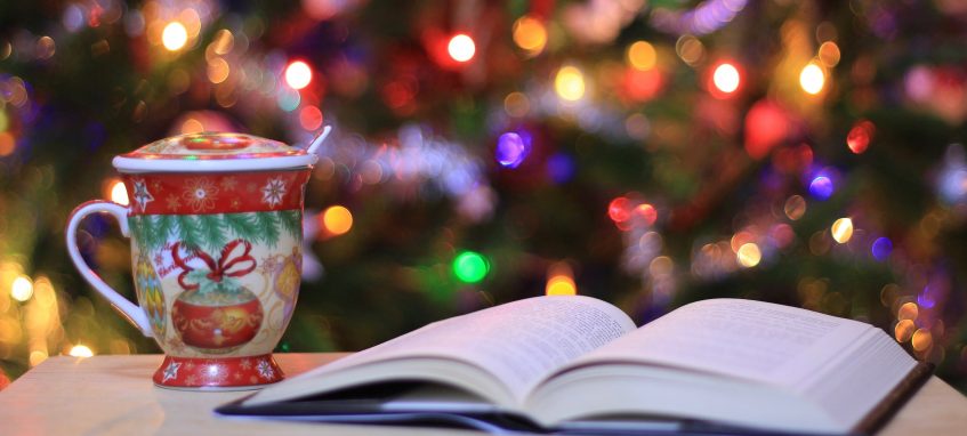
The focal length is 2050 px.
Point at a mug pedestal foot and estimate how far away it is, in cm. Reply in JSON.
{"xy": [217, 372], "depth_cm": 102.0}
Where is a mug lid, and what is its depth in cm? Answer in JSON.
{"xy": [214, 154], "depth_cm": 99.2}
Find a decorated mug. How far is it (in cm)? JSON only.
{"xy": [210, 252], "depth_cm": 99.2}
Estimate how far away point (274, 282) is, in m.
1.011
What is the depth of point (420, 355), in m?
0.910
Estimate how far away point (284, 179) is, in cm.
100.9
